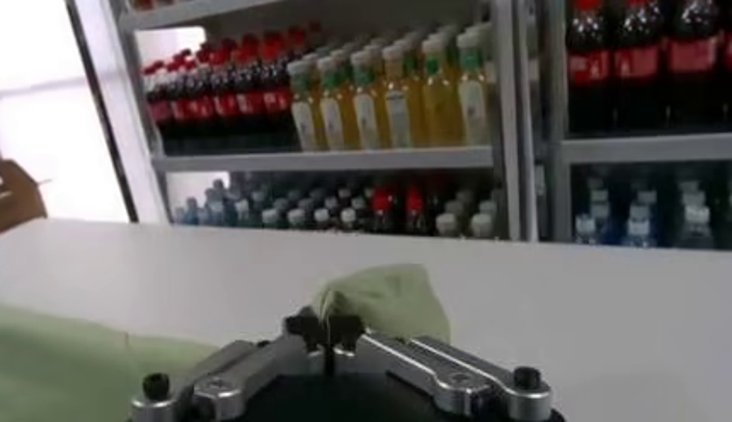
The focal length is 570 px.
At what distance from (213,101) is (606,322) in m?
1.071

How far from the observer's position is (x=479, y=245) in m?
0.539

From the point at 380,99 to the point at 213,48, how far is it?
577mm

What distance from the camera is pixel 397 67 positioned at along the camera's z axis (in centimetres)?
108.3

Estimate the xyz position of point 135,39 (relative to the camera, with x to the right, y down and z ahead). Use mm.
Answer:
(-908, -673, 2127)

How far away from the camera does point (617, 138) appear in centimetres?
95.2

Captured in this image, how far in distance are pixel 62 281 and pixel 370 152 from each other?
0.665m

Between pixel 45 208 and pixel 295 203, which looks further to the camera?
pixel 45 208

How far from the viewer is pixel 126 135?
2392mm

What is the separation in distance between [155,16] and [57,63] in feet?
4.865

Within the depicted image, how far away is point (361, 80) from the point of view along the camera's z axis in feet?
3.668

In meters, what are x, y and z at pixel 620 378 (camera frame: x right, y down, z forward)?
(0.151, 0.100, 0.355)

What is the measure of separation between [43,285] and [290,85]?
71.5 centimetres

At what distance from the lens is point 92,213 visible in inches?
107.05

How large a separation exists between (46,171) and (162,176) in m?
0.891

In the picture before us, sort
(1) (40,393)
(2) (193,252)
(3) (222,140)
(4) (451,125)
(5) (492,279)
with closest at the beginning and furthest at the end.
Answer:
1. (1) (40,393)
2. (5) (492,279)
3. (2) (193,252)
4. (4) (451,125)
5. (3) (222,140)

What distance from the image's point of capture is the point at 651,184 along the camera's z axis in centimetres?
112.8

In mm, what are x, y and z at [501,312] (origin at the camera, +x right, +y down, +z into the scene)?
(100, 75, 435)

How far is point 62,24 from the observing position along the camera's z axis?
231.3cm

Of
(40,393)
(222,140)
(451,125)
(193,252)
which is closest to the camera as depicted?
(40,393)

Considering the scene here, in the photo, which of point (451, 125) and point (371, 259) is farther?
point (451, 125)

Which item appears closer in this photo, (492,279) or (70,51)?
(492,279)

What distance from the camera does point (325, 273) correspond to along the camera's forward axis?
53.4 centimetres
